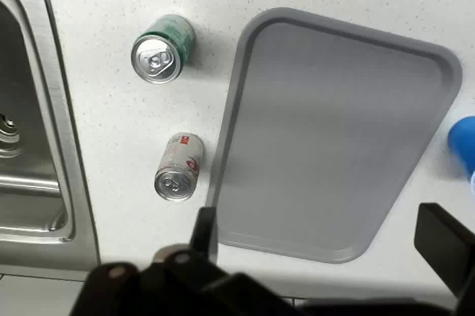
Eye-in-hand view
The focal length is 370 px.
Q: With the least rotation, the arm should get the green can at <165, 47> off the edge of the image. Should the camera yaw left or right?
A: right
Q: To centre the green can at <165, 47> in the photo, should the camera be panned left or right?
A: left
